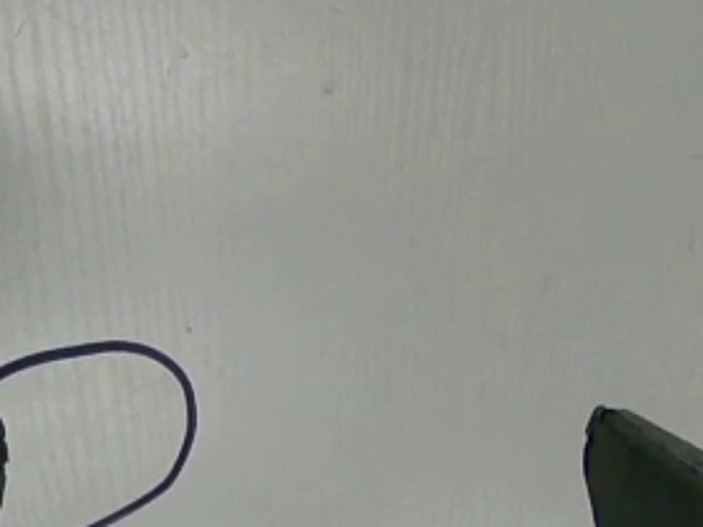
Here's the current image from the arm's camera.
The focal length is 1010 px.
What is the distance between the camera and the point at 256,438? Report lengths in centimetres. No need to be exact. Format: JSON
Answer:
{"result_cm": 32}
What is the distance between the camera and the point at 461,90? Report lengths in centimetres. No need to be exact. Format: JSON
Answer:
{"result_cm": 33}
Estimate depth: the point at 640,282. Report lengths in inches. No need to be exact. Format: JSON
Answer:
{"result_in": 16}
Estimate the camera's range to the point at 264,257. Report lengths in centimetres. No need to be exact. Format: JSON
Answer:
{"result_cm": 30}
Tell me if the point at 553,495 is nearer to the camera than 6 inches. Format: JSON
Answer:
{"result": false}
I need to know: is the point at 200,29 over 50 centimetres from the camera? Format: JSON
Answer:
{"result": false}
